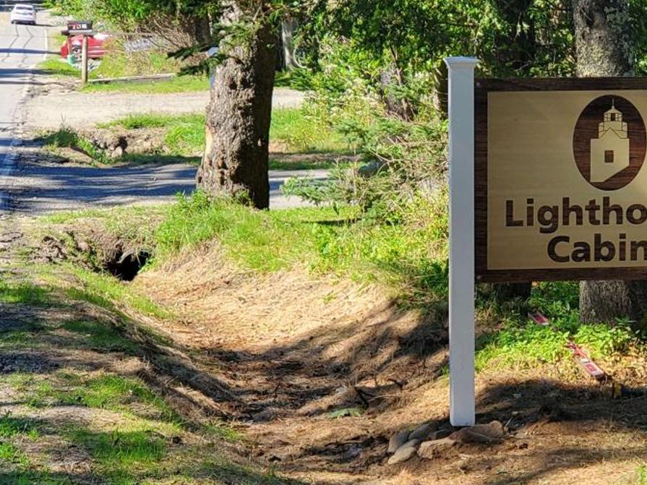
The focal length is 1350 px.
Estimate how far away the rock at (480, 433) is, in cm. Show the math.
Edges: (449, 436), (504, 427)
True span: about 35.3 cm
Span in the image = sqrt((504 - 449)^2 + (436 - 427)^2) = 56 px
Depth = focal length * true span / span in the image = 1350 * 35.3 / 56 = 851.0 cm
